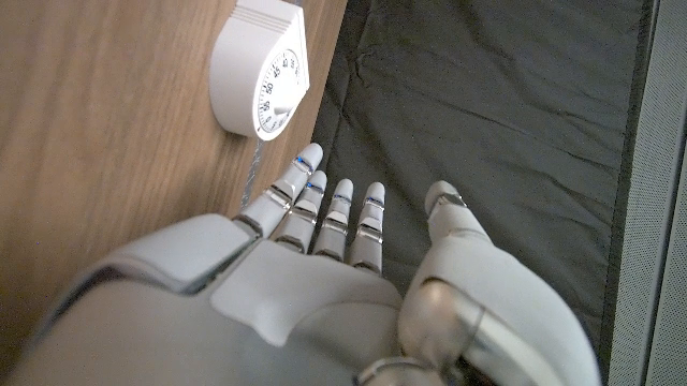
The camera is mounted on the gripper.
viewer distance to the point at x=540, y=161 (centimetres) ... 60
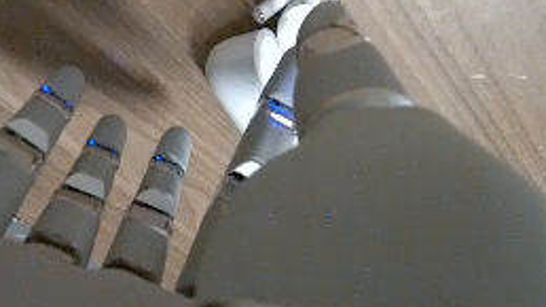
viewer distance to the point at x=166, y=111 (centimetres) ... 22
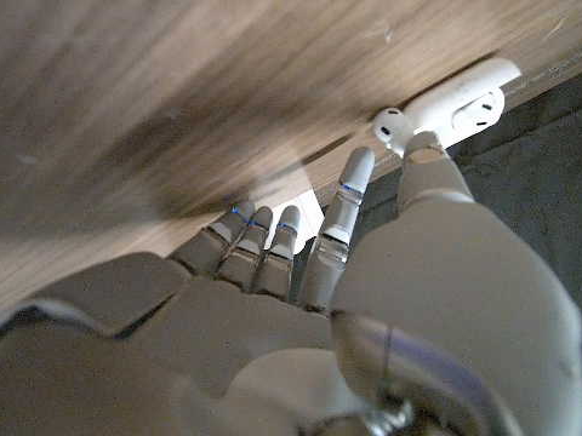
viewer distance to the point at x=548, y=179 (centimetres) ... 53
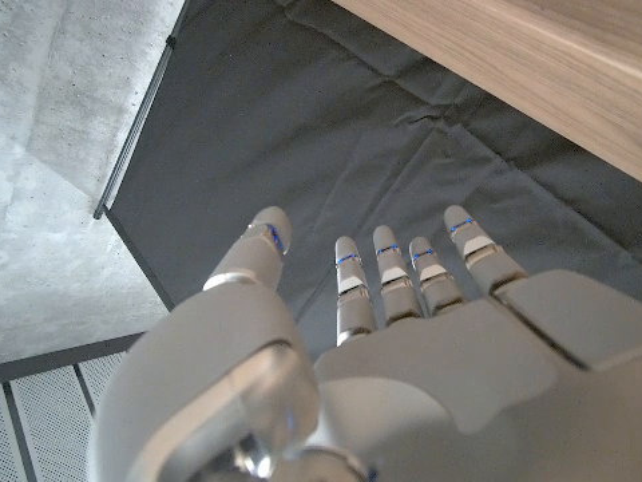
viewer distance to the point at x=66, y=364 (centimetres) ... 134
